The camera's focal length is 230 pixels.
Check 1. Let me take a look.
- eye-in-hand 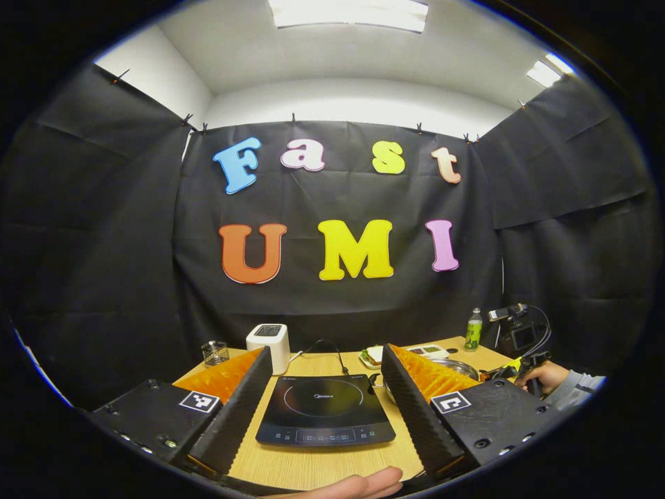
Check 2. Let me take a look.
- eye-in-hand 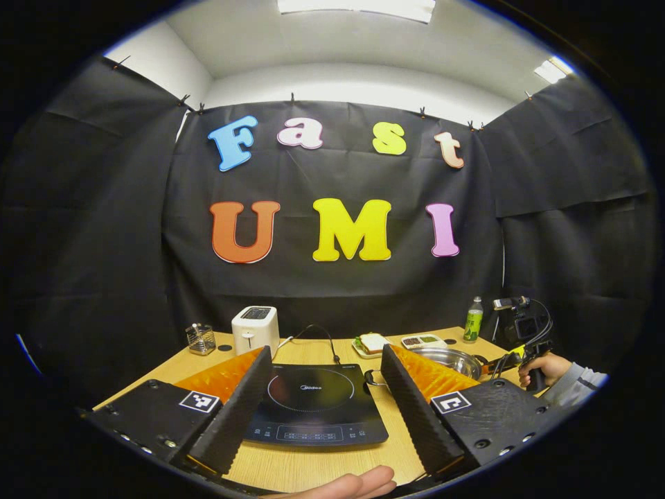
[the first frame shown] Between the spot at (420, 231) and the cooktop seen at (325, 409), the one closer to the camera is the cooktop seen at (325, 409).
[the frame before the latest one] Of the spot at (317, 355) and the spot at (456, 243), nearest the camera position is the spot at (317, 355).
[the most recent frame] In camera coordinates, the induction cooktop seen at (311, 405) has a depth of 332 millimeters.
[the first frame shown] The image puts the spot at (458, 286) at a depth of 1080 millimeters.
